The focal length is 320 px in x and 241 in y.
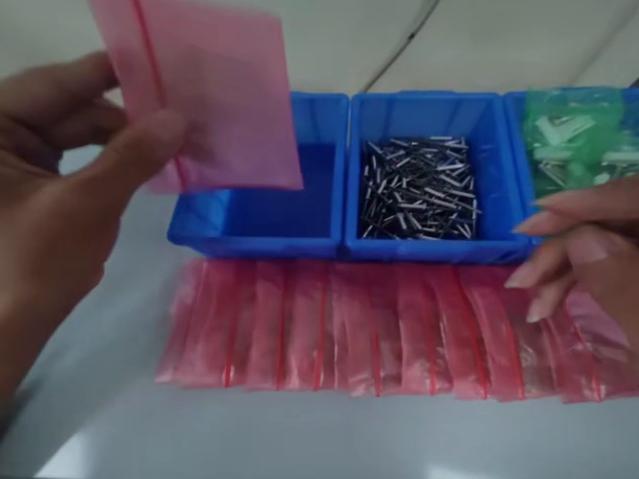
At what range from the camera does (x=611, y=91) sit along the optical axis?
207mm

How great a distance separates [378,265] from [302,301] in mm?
59

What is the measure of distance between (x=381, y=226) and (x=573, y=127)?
13.9 cm

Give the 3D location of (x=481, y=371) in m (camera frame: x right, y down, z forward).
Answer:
(0.090, 0.097, 0.158)

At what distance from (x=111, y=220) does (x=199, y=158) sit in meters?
0.06

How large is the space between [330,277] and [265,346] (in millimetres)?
68

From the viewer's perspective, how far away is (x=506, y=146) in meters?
0.20

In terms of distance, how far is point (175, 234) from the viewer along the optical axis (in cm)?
18.9

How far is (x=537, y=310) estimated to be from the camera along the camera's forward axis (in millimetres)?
129

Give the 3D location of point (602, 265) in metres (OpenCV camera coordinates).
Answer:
(0.092, 0.011, 0.097)

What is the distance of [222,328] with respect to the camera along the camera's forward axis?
0.607ft

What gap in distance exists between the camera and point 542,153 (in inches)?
7.86

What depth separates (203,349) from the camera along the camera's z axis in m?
0.18

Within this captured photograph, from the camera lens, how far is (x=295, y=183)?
0.19 metres

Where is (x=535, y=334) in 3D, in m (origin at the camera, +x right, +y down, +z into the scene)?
(0.124, 0.072, 0.166)

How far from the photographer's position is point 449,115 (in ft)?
0.78

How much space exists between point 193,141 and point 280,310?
12.4 cm
